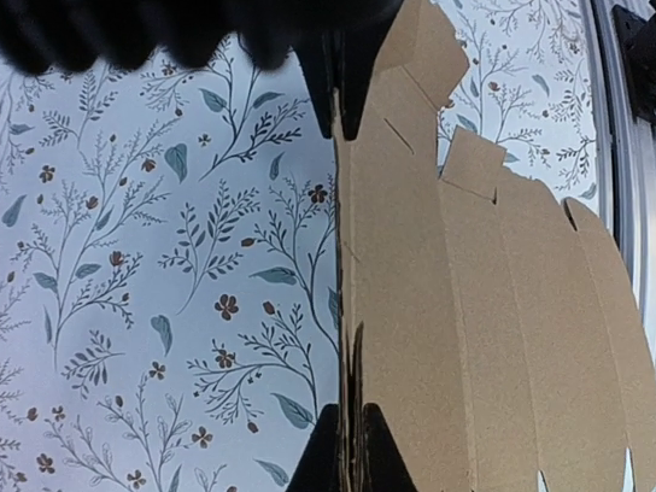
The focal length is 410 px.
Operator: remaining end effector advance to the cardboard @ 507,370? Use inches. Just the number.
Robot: 4.7
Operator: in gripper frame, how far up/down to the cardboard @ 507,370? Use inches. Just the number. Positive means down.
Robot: +4.6
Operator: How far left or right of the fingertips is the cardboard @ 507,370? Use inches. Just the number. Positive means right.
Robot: +4.1
